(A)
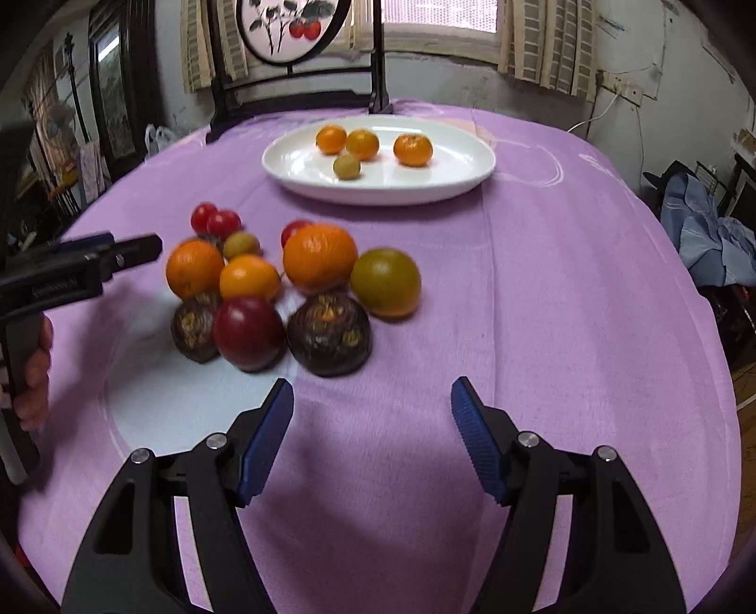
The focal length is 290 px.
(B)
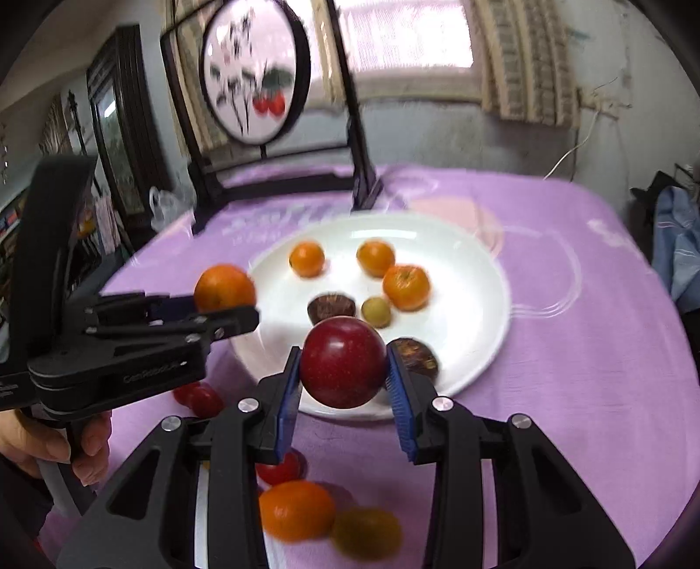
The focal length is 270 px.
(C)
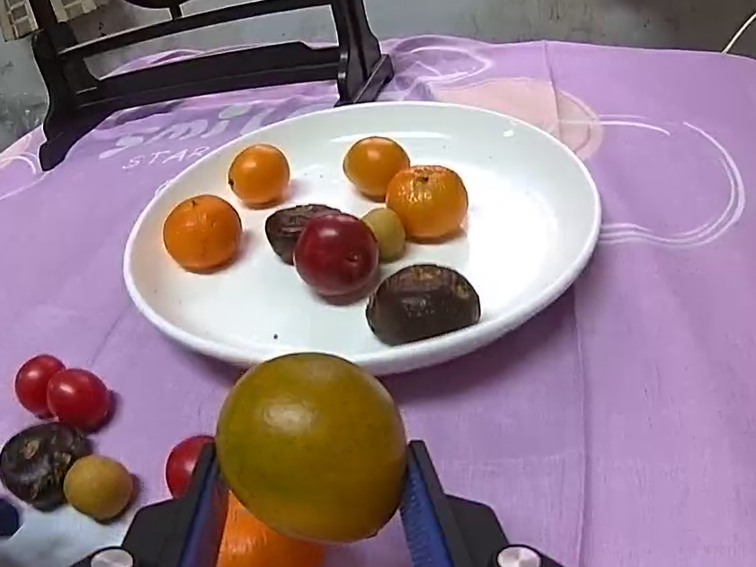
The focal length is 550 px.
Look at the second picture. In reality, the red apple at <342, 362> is 3.5 cm wide.
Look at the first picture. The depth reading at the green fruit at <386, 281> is 15.0 cm.
